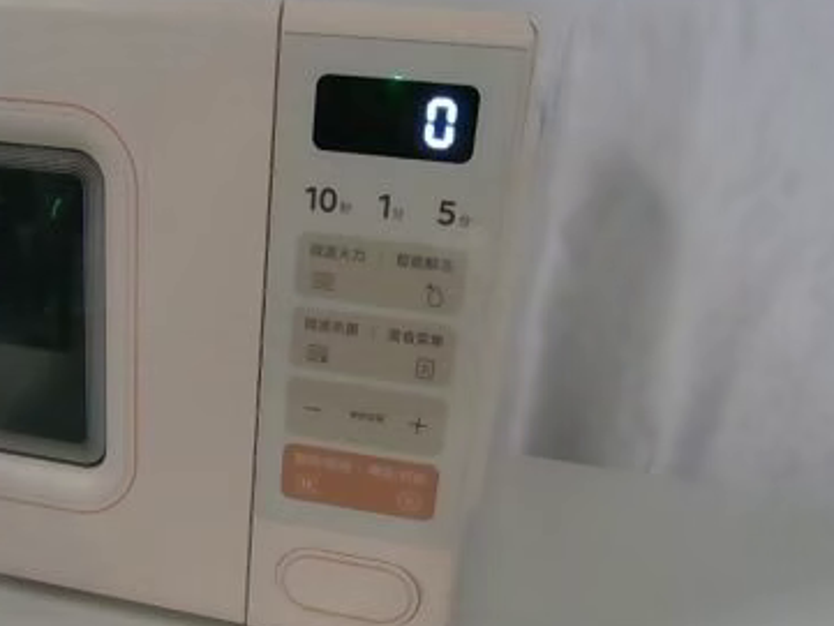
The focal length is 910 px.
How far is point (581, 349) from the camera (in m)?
0.66
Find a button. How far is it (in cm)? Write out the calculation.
Position in the image: (340, 585)
Endpoints: (277, 572), (420, 600)
Span in pixels = √((420 - 277)² + (600 - 572)²) = 146 px
True span ≈ 5.8 cm
Depth = focal length × true span / span in pixels = 910 × 5.8 / 146 = 36.2 cm
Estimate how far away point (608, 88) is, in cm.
59.9
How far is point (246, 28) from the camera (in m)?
0.30
